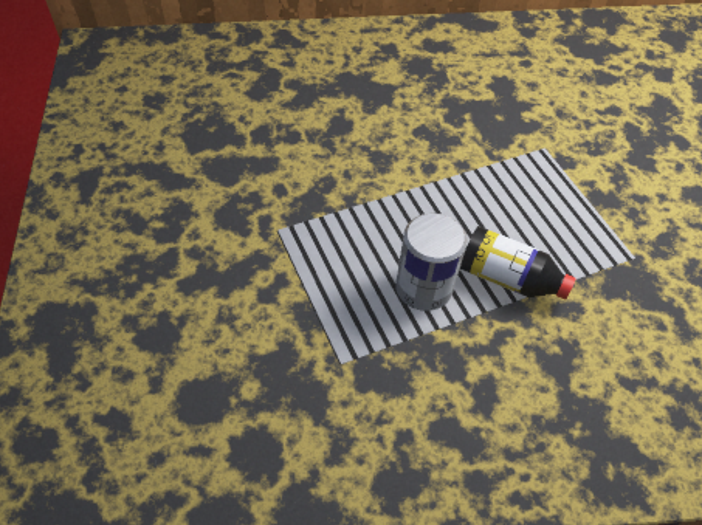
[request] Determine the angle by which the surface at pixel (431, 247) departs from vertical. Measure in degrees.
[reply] 90 degrees
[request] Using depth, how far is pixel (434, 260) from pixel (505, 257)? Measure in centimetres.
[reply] 12.0 cm
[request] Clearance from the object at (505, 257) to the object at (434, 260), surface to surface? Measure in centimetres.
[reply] 1.1 cm
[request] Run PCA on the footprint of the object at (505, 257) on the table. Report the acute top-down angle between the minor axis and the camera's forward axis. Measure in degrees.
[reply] 27 degrees
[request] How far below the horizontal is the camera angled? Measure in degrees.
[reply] 53 degrees
